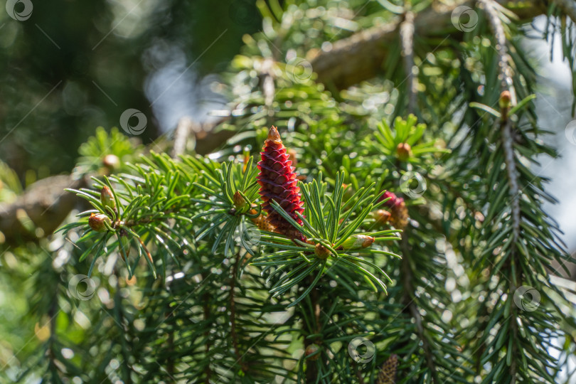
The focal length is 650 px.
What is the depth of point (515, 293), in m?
0.282
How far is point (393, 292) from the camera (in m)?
0.308
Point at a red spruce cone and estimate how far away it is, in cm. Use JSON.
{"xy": [279, 185], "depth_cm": 24.7}
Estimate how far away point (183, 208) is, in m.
0.283
